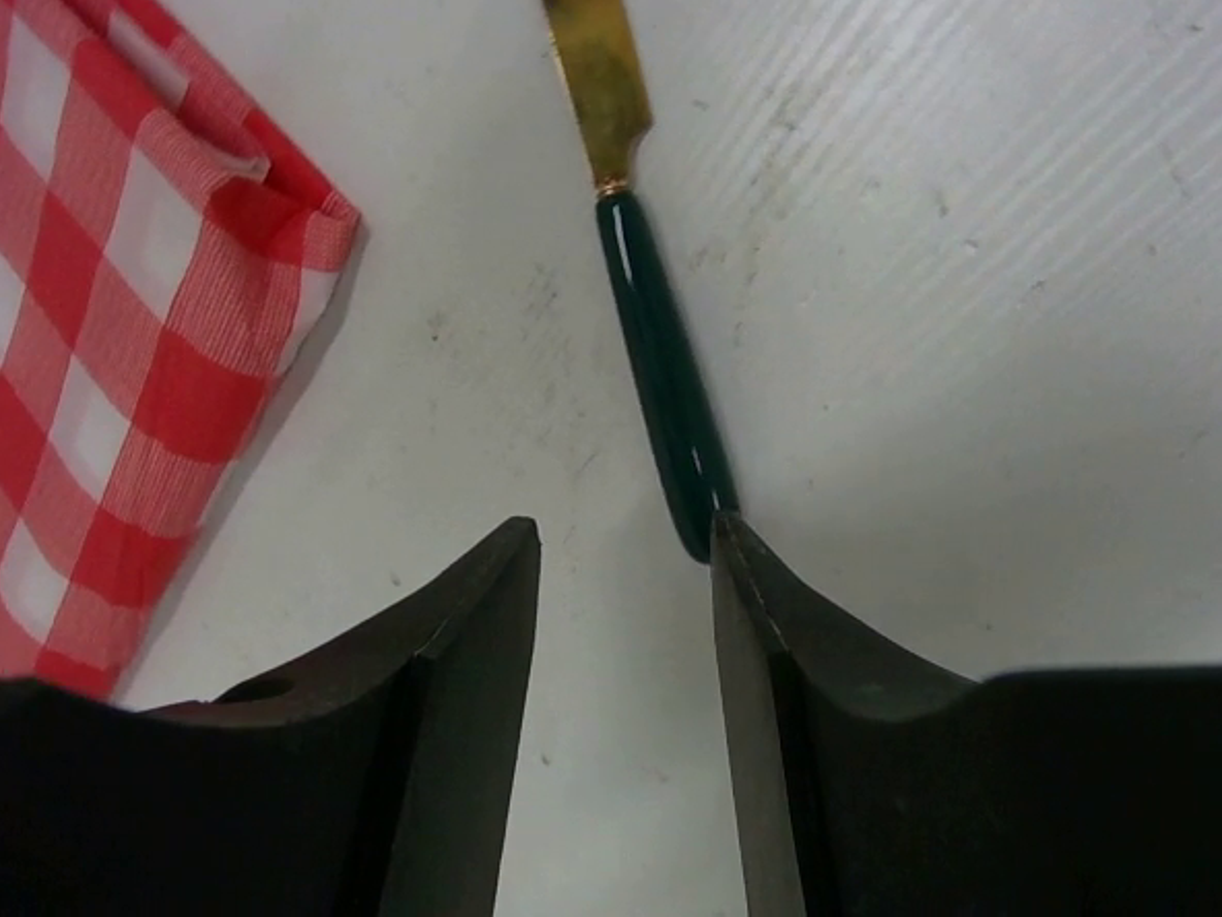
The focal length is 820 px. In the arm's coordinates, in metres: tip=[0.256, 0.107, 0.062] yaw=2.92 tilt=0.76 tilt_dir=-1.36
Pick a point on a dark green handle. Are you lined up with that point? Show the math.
Dark green handle: at (659, 360)
Spot straight below the gripper: (680, 491)
Gap right in the picture ≈ -0.003 m
Gap up in the picture ≈ 0.028 m
Picture right, in the arm's axes = (cos(yaw), sin(yaw)) = (cos(2.92), sin(2.92)) = (-0.976, 0.220)
Picture up, in the arm's axes = (-sin(yaw), cos(yaw)) = (-0.220, -0.976)
Move = gap right × picture right + gap up × picture up = -0.003 × (-0.976, 0.220) + 0.028 × (-0.220, -0.976) = (-0.003, -0.028) m
Goal = tip + move = (0.256, 0.107) + (-0.003, -0.028) = (0.253, 0.079) m
Length of the move = √((-0.003)² + (-0.028)²) = 0.028 m
Lined up (within 0.02 m)? 0.028 ≥ 0.02, so no
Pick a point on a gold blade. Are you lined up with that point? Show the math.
Gold blade: at (589, 50)
Spot straight below the gripper: (680, 491)
Gap right in the picture ≈ -0.020 m
Gap up in the picture ≈ 0.092 m
Picture right, in the arm's axes = (cos(yaw), sin(yaw)) = (cos(2.92), sin(2.92)) = (-0.976, 0.220)
Picture up, in the arm's axes = (-sin(yaw), cos(yaw)) = (-0.220, -0.976)
Move = gap right × picture right + gap up × picture up = -0.020 × (-0.976, 0.220) + 0.092 × (-0.220, -0.976) = (-0.001, -0.094) m
Goal = tip + move = (0.256, 0.107) + (-0.001, -0.094) = (0.255, 0.013) m
Length of the move = √((-0.001)² + (-0.094)²) = 0.094 m
Lined up (within 0.02 m)? 0.094 ≥ 0.02, so no
